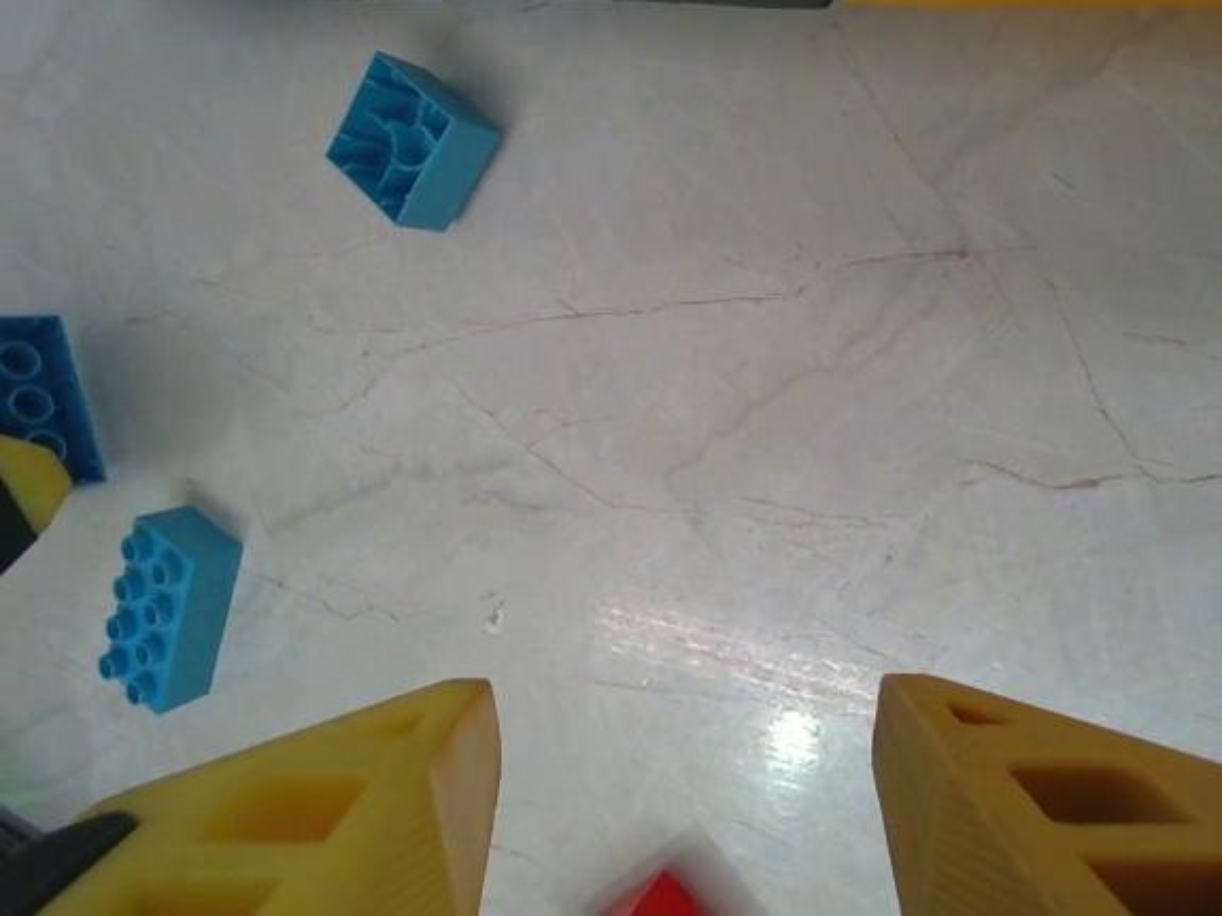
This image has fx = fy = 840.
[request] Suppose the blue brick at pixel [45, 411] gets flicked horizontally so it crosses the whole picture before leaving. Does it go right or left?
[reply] right
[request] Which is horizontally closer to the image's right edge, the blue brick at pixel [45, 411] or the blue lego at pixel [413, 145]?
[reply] the blue lego
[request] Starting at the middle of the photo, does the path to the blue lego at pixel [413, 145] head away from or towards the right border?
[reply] away from
